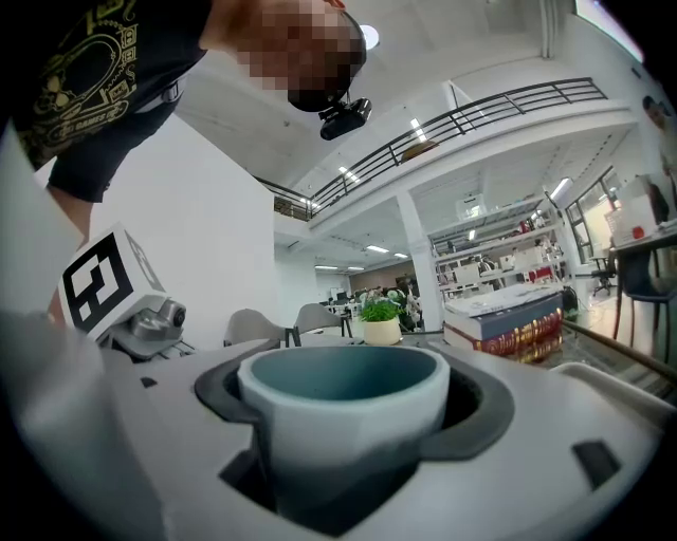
Operator: Using depth, how far is pixel (390, 155) from pixel (370, 163)? Use a full sentence.
Robot: From pixel (390, 155) to pixel (370, 163) it is 0.48 m.
Operator: Depth reading at pixel (315, 141)? Use a full sentence.
Robot: Looking through the camera, pixel (315, 141) is about 3.91 m away.
Operator: What depth does the camera see pixel (326, 152) at? Use a full sentence.
Robot: Pixel (326, 152) is at a depth of 4.25 m.
Operator: Which one's nearer, pixel (367, 318) or pixel (370, 163)? Use a full sentence.
Robot: Of pixel (370, 163) and pixel (367, 318), the one nearer the lens is pixel (367, 318).
Operator: Quick one: depth of pixel (374, 141)? Use a full sentence.
Robot: Seen from the camera, pixel (374, 141) lies at a depth of 4.12 m.
